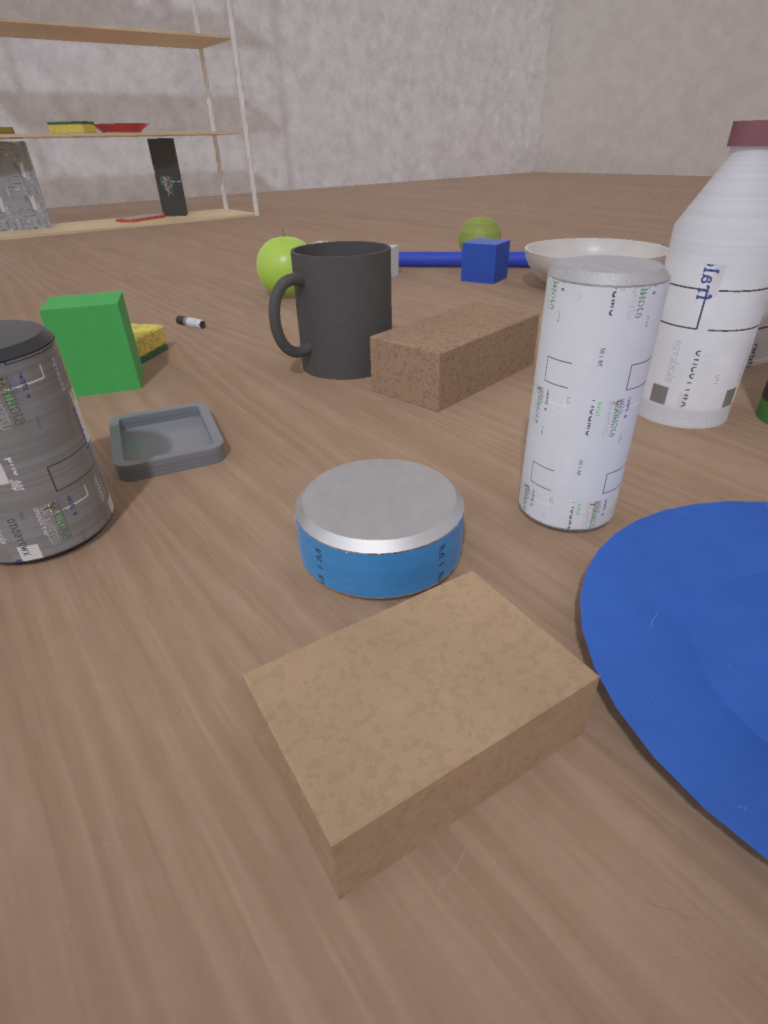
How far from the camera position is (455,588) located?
8.83 inches

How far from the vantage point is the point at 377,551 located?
247 mm

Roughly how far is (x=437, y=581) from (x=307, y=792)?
13.1 cm

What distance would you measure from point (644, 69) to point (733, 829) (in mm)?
3837

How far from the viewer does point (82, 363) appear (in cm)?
48.3

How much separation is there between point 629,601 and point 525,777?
9.5 cm

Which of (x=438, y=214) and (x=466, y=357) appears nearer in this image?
(x=466, y=357)

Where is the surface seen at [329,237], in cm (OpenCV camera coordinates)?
(-12.7, -64.0, 130.2)

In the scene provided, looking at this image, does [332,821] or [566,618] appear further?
[566,618]

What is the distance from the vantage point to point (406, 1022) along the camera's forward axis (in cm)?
13.9

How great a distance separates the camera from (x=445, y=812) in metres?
0.17

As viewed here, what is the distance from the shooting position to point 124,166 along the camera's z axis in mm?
2256

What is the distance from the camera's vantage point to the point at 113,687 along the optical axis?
227 mm

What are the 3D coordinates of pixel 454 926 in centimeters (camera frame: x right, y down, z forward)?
(2.0, 11.5, 15.5)

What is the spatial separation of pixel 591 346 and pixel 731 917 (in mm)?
210

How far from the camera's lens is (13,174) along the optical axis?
57.33 inches

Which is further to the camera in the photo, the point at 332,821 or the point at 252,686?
the point at 252,686

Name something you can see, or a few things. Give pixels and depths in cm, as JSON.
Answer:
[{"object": "box", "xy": [452, 354], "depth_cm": 43.5}, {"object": "tray", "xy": [164, 439], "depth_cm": 41.3}]
